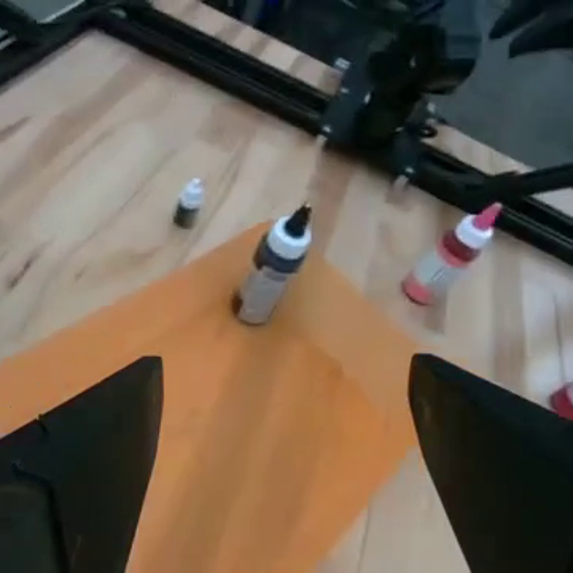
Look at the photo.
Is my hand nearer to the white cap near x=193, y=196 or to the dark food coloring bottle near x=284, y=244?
the dark food coloring bottle
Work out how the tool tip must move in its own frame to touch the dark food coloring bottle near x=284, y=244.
right 1.6 cm, down 3.5 cm and forward 24.8 cm
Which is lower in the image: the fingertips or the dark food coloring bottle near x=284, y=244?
the fingertips
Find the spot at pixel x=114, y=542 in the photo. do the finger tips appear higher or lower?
higher
